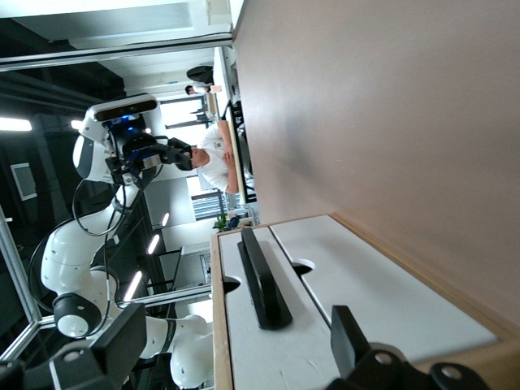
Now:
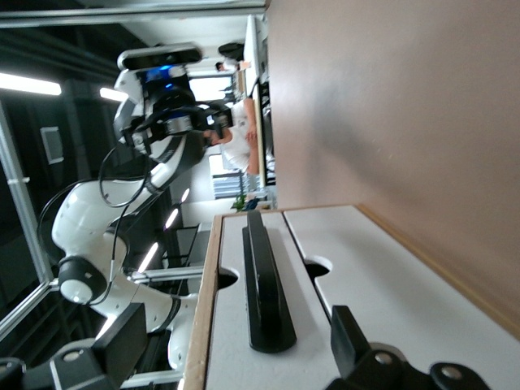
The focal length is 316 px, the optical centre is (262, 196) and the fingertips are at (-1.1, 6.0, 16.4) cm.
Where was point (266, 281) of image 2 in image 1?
[266, 278]
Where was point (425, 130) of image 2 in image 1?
[376, 151]
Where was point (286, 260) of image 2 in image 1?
[277, 265]
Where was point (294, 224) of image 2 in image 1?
[280, 235]
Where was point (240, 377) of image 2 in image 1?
[255, 348]
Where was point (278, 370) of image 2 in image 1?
[282, 340]
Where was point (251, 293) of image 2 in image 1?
[254, 291]
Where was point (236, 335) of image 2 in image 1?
[247, 322]
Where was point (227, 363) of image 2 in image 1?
[244, 341]
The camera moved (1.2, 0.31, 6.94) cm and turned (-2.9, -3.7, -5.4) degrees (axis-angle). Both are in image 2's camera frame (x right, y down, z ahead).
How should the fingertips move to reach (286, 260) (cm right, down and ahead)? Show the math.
Match in image 1: (277, 265)
Lens distortion: small
Corrected for the turn = (277, 265) rotated by (2.9, 3.7, 5.4) degrees = (291, 251)
Shift in y = 251 − 260 = -9 px, too small to triangulate
Estimated depth ≈ 28.9 cm
Right of the camera = (x − centre x) × depth ÷ focal length = (286 − 262) × 28.9 ÷ 316 = 2.2 cm
Down from the camera = (y − centre y) × depth ÷ focal length = (260 − 196) × 28.9 ÷ 316 = 5.9 cm
Offset = (right, down, depth) − fingertips = (2.2, 5.9, 28.9) − (-1.1, 6.0, 16.4) = (3.3, -0.1, 12.5) cm
Would closing now pinch that exact spot? no
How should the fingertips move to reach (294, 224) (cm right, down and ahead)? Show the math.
Match in image 1: (280, 235)
Lens distortion: small
Corrected for the turn = (280, 235) rotated by (2.9, 3.7, 5.4) degrees = (297, 222)
Shift in x = 297 − 294 = 3 px, too small to triangulate
Estimated depth ≈ 37.3 cm
Right of the camera = (x − centre x) × depth ÷ focal length = (294 − 262) × 37.3 ÷ 316 = 3.8 cm
Down from the camera = (y − centre y) × depth ÷ focal length = (224 − 196) × 37.3 ÷ 316 = 3.3 cm
Offset = (right, down, depth) − fingertips = (3.8, 3.3, 37.3) − (-1.1, 6.0, 16.4) = (4.9, -2.7, 20.9) cm
Would closing now pinch that exact spot? no
